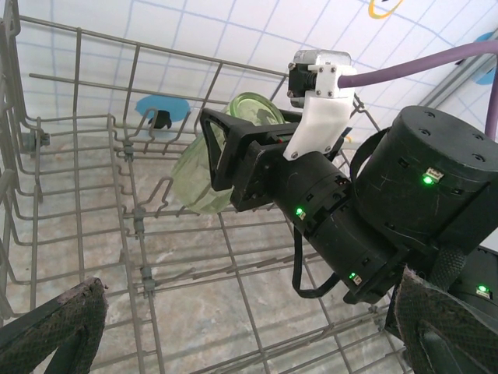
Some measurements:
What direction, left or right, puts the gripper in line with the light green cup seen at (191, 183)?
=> Looks like left.
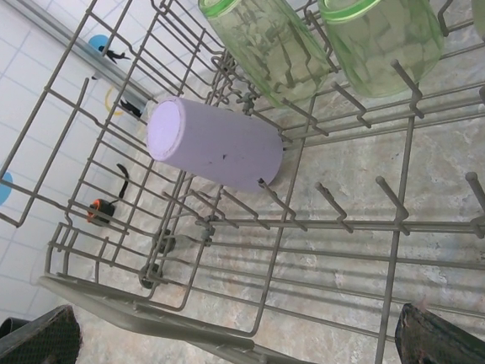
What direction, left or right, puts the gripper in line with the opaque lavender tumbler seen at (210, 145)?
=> Looks like left.
